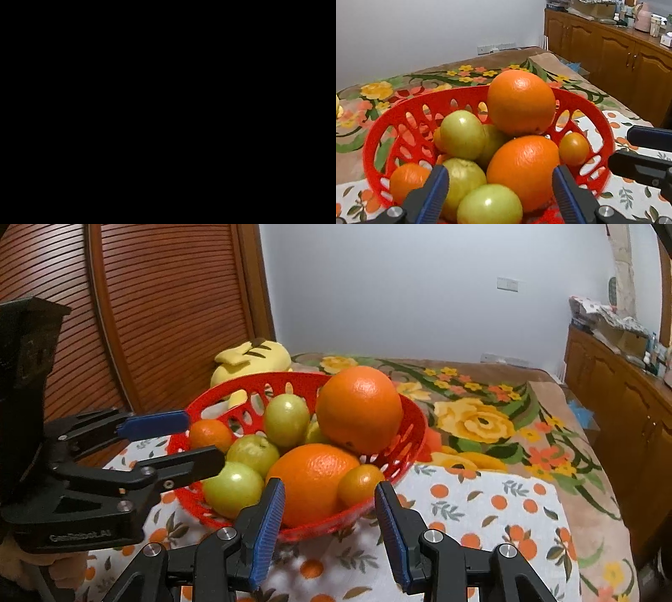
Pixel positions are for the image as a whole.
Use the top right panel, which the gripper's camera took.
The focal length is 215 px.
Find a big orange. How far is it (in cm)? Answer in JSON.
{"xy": [521, 101], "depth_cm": 22.6}
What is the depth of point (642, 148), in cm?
31.5
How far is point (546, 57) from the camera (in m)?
1.390
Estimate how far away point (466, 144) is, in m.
0.218
